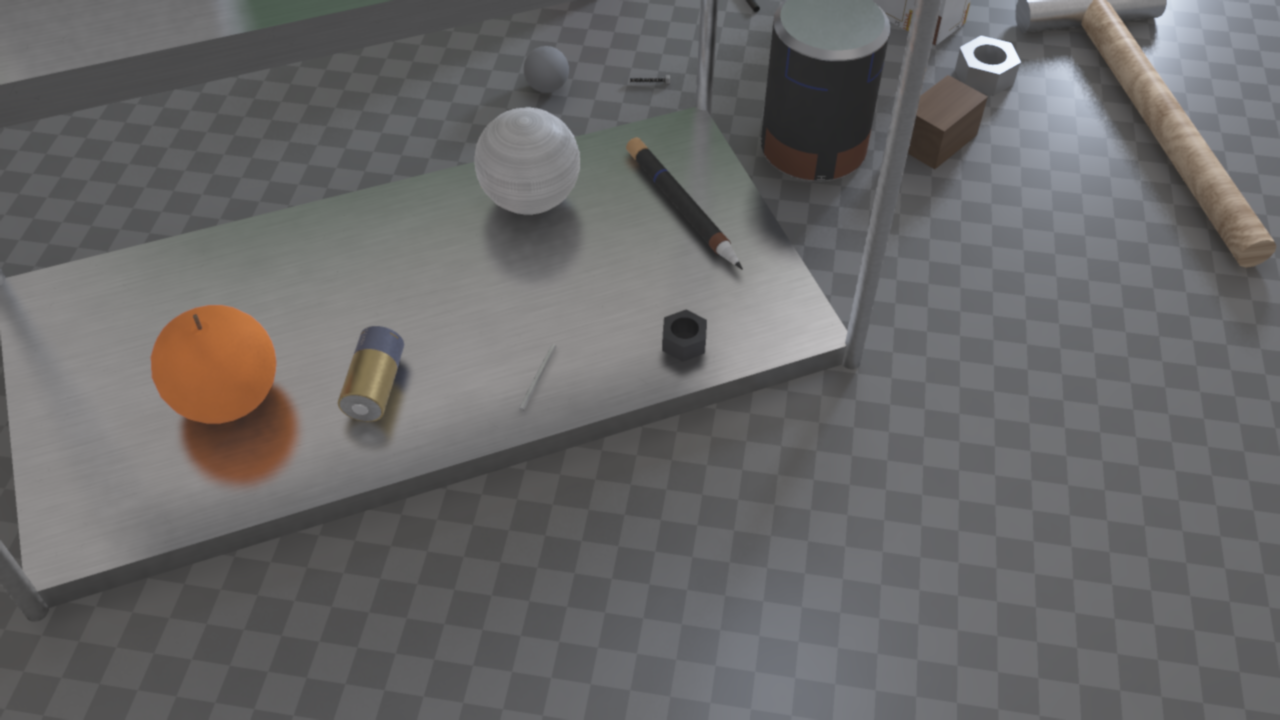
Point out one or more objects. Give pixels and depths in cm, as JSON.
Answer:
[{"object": "ball", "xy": [546, 69], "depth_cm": 91.0}]

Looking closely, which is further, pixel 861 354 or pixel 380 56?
pixel 380 56

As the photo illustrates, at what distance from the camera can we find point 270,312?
0.776 m

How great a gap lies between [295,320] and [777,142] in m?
0.336

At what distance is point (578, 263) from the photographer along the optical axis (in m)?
0.804

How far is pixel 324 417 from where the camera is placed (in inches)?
28.62

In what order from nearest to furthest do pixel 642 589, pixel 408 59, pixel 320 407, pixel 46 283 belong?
pixel 642 589
pixel 320 407
pixel 46 283
pixel 408 59

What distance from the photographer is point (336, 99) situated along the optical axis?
929 mm

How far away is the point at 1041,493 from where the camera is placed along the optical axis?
2.359 ft

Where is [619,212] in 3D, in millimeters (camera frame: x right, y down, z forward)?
(-13, -96, 832)

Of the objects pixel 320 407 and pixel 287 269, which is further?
pixel 287 269

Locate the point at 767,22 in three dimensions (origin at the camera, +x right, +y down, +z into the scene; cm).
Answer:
(9.8, -26.0, 99.0)

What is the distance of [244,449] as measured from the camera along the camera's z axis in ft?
2.338

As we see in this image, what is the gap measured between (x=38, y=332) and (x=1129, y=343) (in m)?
0.660

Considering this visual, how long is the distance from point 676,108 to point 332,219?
0.261 m

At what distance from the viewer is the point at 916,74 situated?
0.602 m

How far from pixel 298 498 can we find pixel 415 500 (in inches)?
2.49

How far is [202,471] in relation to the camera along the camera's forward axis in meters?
0.703
